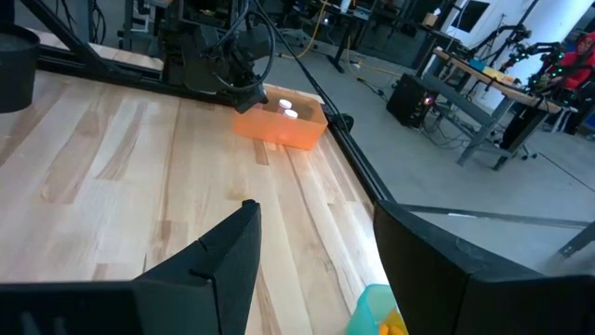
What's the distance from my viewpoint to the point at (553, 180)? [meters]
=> 3.520
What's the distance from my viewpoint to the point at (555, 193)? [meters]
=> 3.228
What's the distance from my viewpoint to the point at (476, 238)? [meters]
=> 2.107
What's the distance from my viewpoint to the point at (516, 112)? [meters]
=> 3.119
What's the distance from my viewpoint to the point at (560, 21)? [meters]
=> 3.553
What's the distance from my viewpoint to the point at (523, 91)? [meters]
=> 2.768
